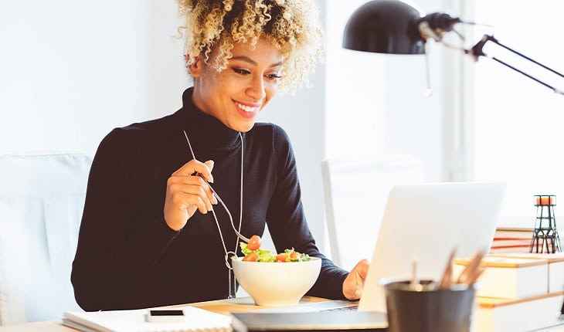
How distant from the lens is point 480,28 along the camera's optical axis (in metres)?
3.08

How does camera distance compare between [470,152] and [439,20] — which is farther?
[470,152]

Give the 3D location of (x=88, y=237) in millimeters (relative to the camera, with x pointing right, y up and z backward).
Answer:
(-384, -142, -1568)

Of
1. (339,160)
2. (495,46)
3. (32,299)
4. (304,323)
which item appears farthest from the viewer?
(495,46)

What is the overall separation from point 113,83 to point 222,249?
1.08 m

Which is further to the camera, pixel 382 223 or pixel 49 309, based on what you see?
pixel 49 309

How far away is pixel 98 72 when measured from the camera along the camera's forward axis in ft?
8.52

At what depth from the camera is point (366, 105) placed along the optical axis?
10.5 ft

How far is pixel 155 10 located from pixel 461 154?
1.28 m

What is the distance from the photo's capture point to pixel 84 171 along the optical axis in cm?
173

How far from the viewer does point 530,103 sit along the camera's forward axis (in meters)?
2.92

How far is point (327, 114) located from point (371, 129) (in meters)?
0.25

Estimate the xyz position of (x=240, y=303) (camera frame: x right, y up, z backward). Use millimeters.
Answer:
(-76, -251, -1448)

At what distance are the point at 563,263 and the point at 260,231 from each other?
2.82 ft

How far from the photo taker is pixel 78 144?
254 centimetres

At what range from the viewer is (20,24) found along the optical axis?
7.82 feet

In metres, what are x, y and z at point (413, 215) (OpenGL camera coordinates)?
(0.17, -0.06, -1.04)

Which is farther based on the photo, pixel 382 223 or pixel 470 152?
pixel 470 152

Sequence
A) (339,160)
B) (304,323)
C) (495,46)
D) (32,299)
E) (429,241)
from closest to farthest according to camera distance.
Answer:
1. (304,323)
2. (429,241)
3. (32,299)
4. (339,160)
5. (495,46)

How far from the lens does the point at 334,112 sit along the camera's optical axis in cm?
310

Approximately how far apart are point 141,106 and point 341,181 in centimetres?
97

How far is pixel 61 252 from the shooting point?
5.43 ft

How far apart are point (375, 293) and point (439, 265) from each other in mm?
107
